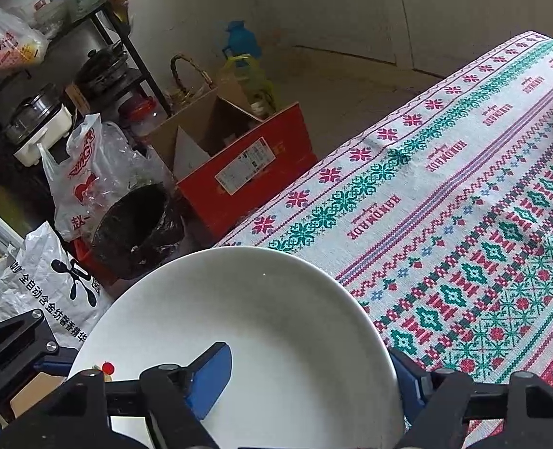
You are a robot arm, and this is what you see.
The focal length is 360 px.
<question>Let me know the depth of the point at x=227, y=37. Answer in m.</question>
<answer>1.521 m</answer>
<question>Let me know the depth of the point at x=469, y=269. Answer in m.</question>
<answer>0.167 m</answer>
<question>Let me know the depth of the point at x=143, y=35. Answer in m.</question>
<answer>1.318 m</answer>
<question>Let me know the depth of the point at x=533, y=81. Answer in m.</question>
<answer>0.243 m</answer>
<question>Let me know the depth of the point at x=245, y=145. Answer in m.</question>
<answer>0.716 m</answer>
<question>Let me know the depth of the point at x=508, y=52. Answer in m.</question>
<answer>0.282 m</answer>
